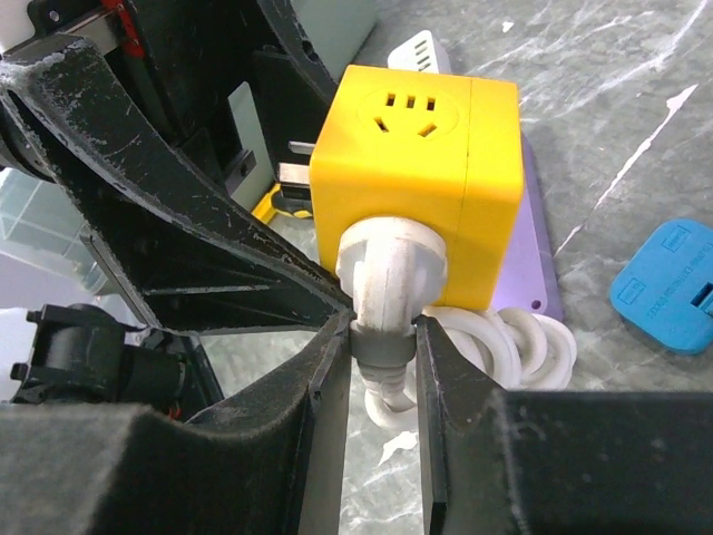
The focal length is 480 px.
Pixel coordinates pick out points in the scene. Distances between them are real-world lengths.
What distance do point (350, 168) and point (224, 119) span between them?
9.8cm

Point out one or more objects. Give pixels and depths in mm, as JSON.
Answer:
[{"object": "plug", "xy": [390, 265], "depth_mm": 130}]

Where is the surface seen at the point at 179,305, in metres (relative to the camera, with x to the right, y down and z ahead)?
(-0.062, 0.014, 0.179)

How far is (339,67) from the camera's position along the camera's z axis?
53.7cm

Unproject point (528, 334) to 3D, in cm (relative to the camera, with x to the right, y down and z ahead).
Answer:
(6.6, 2.6, 17.8)

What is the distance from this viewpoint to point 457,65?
0.436m

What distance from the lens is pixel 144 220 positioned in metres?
0.158

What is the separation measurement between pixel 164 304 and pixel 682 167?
0.959 feet

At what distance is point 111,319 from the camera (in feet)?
1.525

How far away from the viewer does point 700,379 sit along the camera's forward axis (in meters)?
0.232

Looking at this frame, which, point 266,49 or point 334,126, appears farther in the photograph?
point 266,49

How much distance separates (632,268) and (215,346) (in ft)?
1.348

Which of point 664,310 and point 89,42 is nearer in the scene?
point 89,42

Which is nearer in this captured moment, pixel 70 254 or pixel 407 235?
pixel 407 235

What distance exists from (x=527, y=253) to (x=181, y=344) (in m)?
0.404

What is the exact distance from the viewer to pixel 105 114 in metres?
0.124

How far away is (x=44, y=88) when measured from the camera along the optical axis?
11.2cm

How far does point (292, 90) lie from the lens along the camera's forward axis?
0.627 feet
